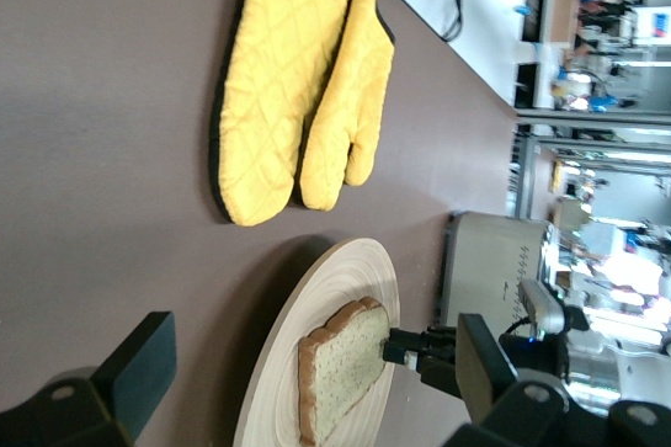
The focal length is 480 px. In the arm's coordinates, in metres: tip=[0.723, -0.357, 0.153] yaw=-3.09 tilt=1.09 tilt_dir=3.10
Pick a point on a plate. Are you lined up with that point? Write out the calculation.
Plate: pixel (355, 271)
Spot straight below the gripper: (39, 265)
Gap right in the image ≈ 0.283 m
Gap up in the image ≈ -0.105 m
Image right, in the arm's axes = (cos(yaw), sin(yaw)) = (cos(-3.09), sin(-3.09)) = (-0.999, -0.052)
Image up, in the arm's axes = (-sin(yaw), cos(yaw)) = (0.052, -0.999)
Move = gap right · image right + gap up · image up = 0.283 · (-0.999, -0.052) + (-0.105) · (0.052, -0.999) = (-0.288, 0.090) m
Target = tip + move = (0.723, -0.357) + (-0.288, 0.090) = (0.435, -0.267) m
Distance to move = √((-0.288)² + 0.090²) = 0.302 m
Lined up (within 0.02 m)? 0.302 ≥ 0.02, so no
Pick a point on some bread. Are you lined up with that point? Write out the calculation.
Bread: pixel (340, 363)
Spot straight below the gripper: (39, 265)
Gap right in the image ≈ 0.235 m
Gap up in the image ≈ -0.178 m
Image right, in the arm's axes = (cos(yaw), sin(yaw)) = (cos(-3.09), sin(-3.09)) = (-0.999, -0.052)
Image up, in the arm's axes = (-sin(yaw), cos(yaw)) = (0.052, -0.999)
Move = gap right · image right + gap up · image up = 0.235 · (-0.999, -0.052) + (-0.178) · (0.052, -0.999) = (-0.244, 0.166) m
Target = tip + move = (0.723, -0.357) + (-0.244, 0.166) = (0.479, -0.191) m
Distance to move = √((-0.244)² + 0.166²) = 0.295 m
Lined up (within 0.02 m)? 0.295 ≥ 0.02, so no
